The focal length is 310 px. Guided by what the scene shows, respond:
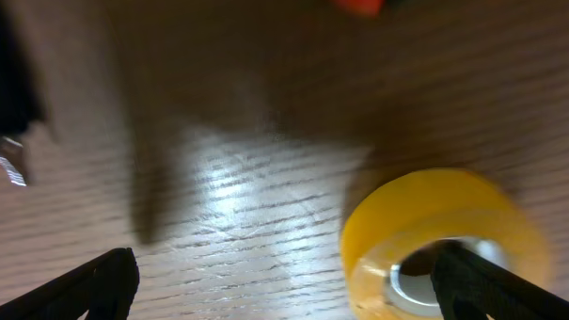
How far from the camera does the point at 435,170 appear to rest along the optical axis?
8.9 centimetres

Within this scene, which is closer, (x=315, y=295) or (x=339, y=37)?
(x=339, y=37)

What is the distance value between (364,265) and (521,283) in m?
0.035

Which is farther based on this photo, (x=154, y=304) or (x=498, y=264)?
(x=154, y=304)

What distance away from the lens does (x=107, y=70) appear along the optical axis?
0.256 feet

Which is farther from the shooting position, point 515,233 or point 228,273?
point 228,273

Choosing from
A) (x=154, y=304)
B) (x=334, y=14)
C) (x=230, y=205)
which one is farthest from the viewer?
(x=154, y=304)

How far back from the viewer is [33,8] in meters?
0.072

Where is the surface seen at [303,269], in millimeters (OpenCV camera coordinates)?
(7, 39, 108)

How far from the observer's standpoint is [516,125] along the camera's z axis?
0.273 feet

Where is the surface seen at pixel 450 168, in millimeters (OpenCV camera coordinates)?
(49, 2, 89)

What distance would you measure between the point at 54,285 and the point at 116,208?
3.3 centimetres

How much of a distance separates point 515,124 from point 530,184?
0.85 inches

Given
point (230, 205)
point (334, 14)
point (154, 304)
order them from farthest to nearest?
point (154, 304) → point (230, 205) → point (334, 14)

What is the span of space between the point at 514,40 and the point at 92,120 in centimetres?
11.1

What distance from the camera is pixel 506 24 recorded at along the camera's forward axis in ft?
0.236

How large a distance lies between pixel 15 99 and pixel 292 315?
0.114m

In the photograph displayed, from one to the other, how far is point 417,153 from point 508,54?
32 millimetres

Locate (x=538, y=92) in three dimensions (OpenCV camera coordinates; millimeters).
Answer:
(66, -18, 79)

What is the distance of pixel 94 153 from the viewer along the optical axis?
89mm

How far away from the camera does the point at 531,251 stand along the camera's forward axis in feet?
0.278

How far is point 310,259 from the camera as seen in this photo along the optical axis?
10.6 cm

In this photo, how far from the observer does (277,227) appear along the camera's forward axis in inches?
3.94
